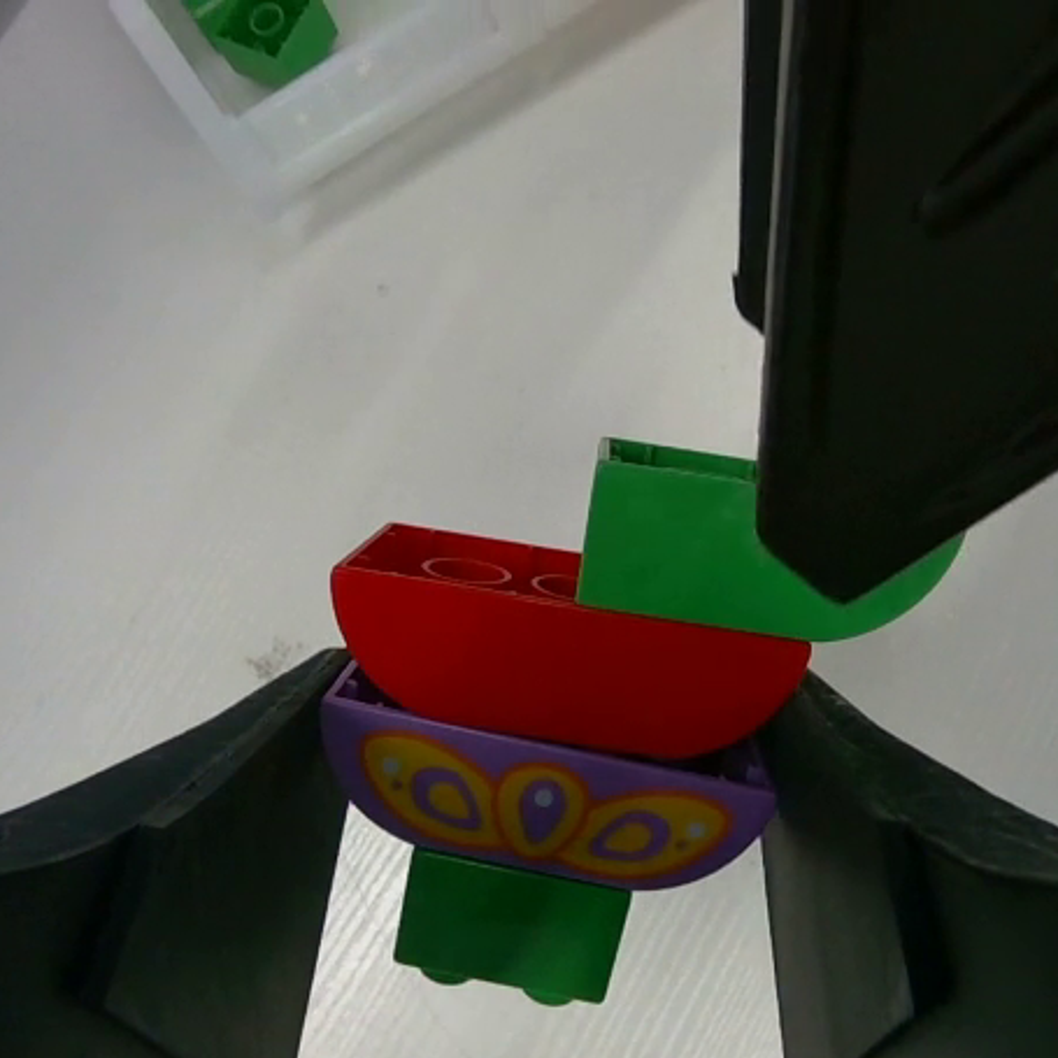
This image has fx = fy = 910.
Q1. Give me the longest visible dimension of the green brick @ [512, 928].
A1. Approx. 0.030 m.

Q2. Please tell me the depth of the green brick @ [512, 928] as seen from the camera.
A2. Approx. 0.127 m.

